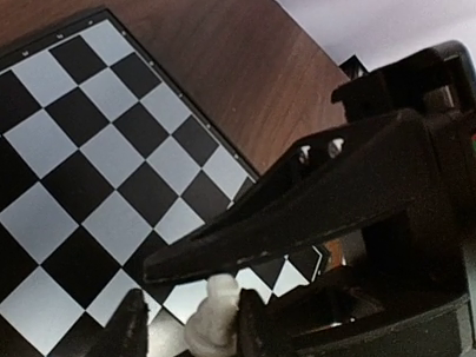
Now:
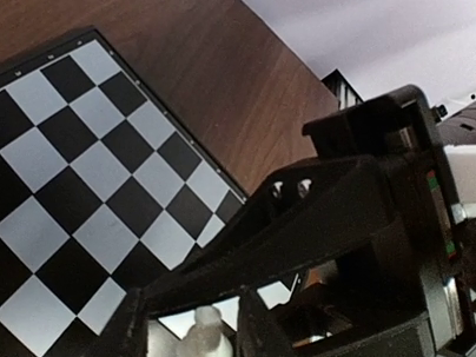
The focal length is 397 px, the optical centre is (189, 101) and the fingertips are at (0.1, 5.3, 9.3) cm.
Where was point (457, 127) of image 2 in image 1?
out of view
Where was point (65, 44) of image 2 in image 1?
[75, 23]
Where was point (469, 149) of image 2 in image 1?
out of view
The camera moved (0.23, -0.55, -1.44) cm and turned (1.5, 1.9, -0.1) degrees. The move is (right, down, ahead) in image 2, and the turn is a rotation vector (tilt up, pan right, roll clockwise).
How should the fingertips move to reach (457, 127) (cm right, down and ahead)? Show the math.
Match in image 1: out of view, so can't triangulate
Depth by eye ≈ 13.3 cm
Right of the camera ≈ 10.6 cm
Down from the camera ≈ 1.1 cm
Offset = (right, down, depth) - fingertips = (10.6, 1.1, 13.3) - (0.1, 5.3, 9.3) = (10.5, -4.2, 4.0) cm
Between the fingers? no
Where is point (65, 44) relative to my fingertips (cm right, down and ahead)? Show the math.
Match in image 1: (75, 23)
Lens distortion: small
With the camera's turn undone = (75, 23) rotated by (-1.5, -1.9, 0.1) degrees = (61, 33)
Disparity in y = 33 - 44 = -11 px
Pixels from centre = 33 - 101 = -68 px
Depth = (focal length * move down - pixels from centre * move ahead) / disparity = (397 * (-0.55) - (-68) * (-1.44)) / (-11) = (-218.35 - 97.92) / (-11) = -316.27 / (-11) = 28.8 cm
Right of the camera ≈ -9.4 cm
Down from the camera ≈ -4.3 cm
Offset = (right, down, depth) - fingertips = (-9.4, -4.3, 28.8) - (0.1, 5.3, 9.3) = (-9.5, -9.6, 19.5) cm
Between the fingers? no
